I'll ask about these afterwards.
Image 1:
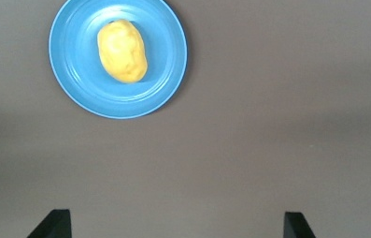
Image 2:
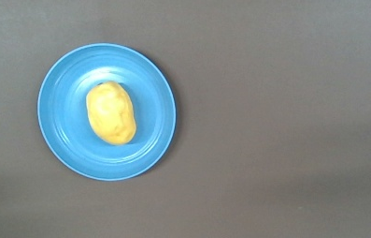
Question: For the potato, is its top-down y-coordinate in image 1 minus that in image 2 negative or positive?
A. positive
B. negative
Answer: B.

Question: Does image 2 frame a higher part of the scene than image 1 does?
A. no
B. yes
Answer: B.

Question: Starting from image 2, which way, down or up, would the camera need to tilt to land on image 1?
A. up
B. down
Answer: B.

